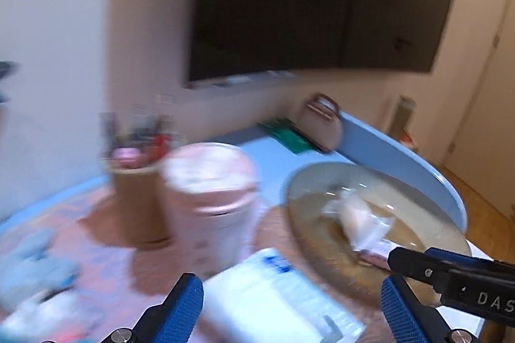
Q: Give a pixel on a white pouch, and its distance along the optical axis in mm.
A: (358, 215), 409 mm
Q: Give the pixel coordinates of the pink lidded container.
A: (212, 206)
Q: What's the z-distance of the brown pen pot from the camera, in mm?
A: Approximately 250 mm
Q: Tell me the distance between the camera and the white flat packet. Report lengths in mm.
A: Approximately 243 mm
